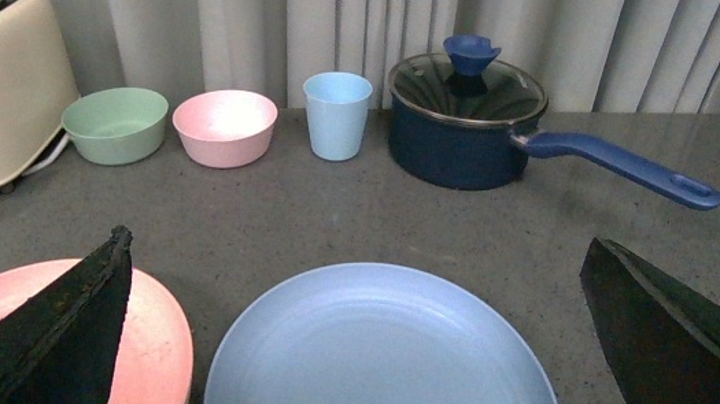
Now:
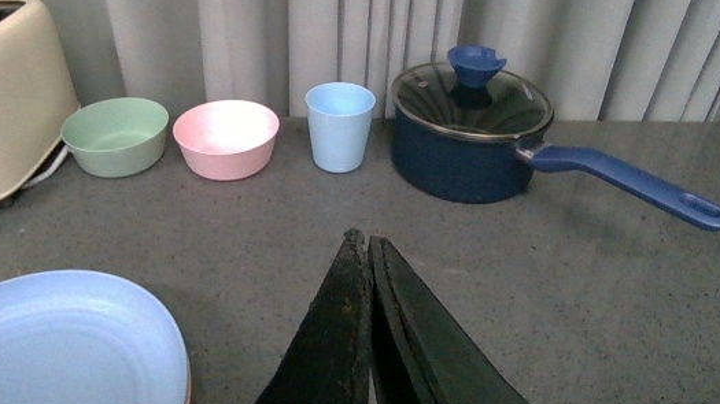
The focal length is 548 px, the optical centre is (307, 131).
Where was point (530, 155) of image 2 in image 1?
[524, 141]
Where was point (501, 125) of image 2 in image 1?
[496, 112]
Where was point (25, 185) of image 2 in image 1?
[26, 172]
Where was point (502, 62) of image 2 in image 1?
[497, 50]
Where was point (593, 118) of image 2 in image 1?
[587, 109]
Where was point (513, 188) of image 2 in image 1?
[508, 174]
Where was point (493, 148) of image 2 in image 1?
[488, 134]
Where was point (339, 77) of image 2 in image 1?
[336, 66]
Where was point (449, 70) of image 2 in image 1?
[445, 60]
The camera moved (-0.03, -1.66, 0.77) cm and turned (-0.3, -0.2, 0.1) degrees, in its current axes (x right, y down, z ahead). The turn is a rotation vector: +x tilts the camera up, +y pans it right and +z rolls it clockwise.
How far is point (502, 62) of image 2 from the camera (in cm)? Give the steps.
Match in image 1: (497, 50)
Lens distortion: small
Without the rotation = (497, 50) rotated by (0.3, 0.2, -0.1) degrees = (499, 47)
Parallax in y = 47 − 62 = -15 px
Pixels from centre = 47 − 131 = -84 px
Depth = (focal length × move down − pixels from centre × move ahead) ÷ parallax = (548 × (-1.66) − (-84) × 0.77) ÷ (-15) = (-909.68 − (-64.68)) ÷ (-15) = -845 ÷ (-15) = 56.3 cm
